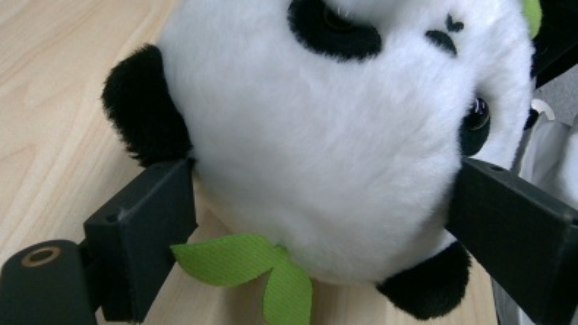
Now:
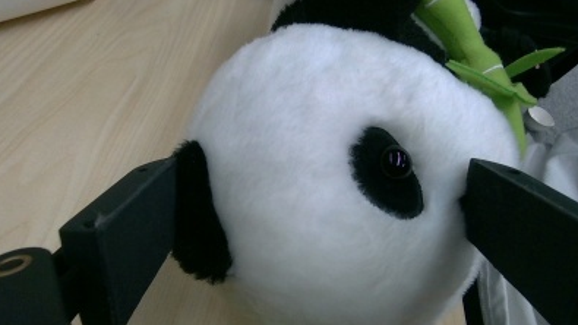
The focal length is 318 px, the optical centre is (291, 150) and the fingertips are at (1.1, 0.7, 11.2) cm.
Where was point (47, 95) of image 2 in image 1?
[55, 19]
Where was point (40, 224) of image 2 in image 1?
[48, 149]
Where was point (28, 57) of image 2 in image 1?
out of view
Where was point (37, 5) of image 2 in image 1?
out of view
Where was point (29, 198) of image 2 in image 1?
[36, 121]
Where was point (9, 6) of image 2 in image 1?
out of view
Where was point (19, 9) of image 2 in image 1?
out of view
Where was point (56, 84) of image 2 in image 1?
[64, 8]
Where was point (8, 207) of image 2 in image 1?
[12, 128]
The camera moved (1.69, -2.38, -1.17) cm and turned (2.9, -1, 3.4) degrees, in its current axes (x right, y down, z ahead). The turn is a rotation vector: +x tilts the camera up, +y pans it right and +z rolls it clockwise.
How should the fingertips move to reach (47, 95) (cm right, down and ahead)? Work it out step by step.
Match in image 1: (55, 19)
Lens distortion: small
With the camera's turn undone = (55, 19) rotated by (-2.9, 1, -3.4) degrees = (61, 52)
Parallax in y = 52 − 95 = -43 px
Pixels from centre = 52 − 150 = -98 px
Depth = (focal length × move down − pixels from centre × move ahead) / parallax = (318 × (-2.38) − (-98) × (-1.17)) / (-43) = (-756.84 − 114.66) / (-43) = -871.5 / (-43) = 20.3 cm
Right of the camera ≈ -15.8 cm
Down from the camera ≈ -3.5 cm
From the fingertips = (right, down, depth) − fingertips = (-15.8, -3.5, 20.3) − (1.1, 0.7, 11.2) = (-16.9, -4.2, 9.1) cm
Between the fingers? no
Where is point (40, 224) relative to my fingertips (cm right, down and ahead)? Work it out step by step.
Match in image 1: (48, 149)
Lens distortion: small
With the camera's turn undone = (48, 149) rotated by (-2.9, 1, -3.4) degrees = (57, 179)
Parallax in y = 179 − 224 = -45 px
Pixels from centre = 179 − 150 = 29 px
Depth = (focal length × move down − pixels from centre × move ahead) / parallax = (318 × (-2.38) − 29 × (-1.17)) / (-45) = (-756.84 − (-33.93)) / (-45) = -722.91 / (-45) = 16.1 cm
Right of the camera ≈ -12.9 cm
Down from the camera ≈ 3.8 cm
From the fingertips = (right, down, depth) − fingertips = (-12.9, 3.8, 16.1) − (1.1, 0.7, 11.2) = (-14.0, 3.1, 4.9) cm
Between the fingers? no
